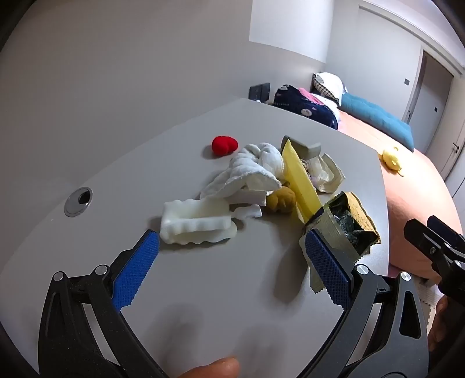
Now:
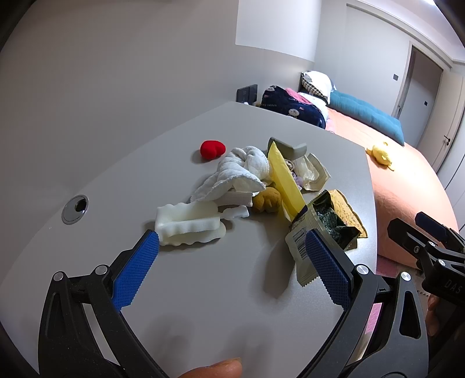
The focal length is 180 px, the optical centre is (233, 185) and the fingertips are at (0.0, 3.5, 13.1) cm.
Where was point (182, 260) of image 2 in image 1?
[189, 259]
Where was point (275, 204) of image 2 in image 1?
[289, 204]
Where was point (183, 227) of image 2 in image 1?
[191, 225]
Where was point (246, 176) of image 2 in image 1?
[262, 172]
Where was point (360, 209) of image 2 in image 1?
[373, 213]
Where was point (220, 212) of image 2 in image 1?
[231, 211]
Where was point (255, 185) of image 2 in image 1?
[270, 184]
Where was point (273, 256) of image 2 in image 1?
[285, 258]
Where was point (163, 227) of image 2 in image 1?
[169, 224]
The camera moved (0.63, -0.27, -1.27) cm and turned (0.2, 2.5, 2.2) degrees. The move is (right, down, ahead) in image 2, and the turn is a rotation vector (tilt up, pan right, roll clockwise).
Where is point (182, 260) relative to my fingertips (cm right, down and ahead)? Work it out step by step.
Same point in image 1: (189, 259)
Lens distortion: small
Without the rotation = (189, 259) rotated by (-0.2, -2.5, -2.2) degrees = (183, 262)
Parallax in y = 262 − 260 = 2 px, too small to triangulate
Depth ≈ 18.8 cm
Right of the camera ≈ -5.9 cm
Down from the camera ≈ 8.6 cm
From the fingertips = (right, down, depth) − fingertips = (-5.9, 8.6, 18.8) − (0.0, 3.5, 13.1) = (-5.9, 5.1, 5.7) cm
Between the fingers? no
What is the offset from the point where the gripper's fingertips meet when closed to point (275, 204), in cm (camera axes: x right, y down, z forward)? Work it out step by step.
Same point in image 1: (289, 204)
Lens distortion: small
Without the rotation = (289, 204) rotated by (-0.2, -2.5, -2.2) degrees = (281, 202)
Parallax in x = 281 − 275 = 6 px, too small to triangulate
Depth ≈ 22.9 cm
Right of the camera = (x − centre x) × depth / focal length = (275 − 233) × 22.9 / 180 = 5.3 cm
Down from the camera = (y − centre y) × depth / focal length = (204 − 185) × 22.9 / 180 = 2.4 cm
From the fingertips = (right, down, depth) − fingertips = (5.3, 2.4, 22.9) − (0.0, 3.5, 13.1) = (5.3, -1.1, 9.8) cm
Between the fingers? no
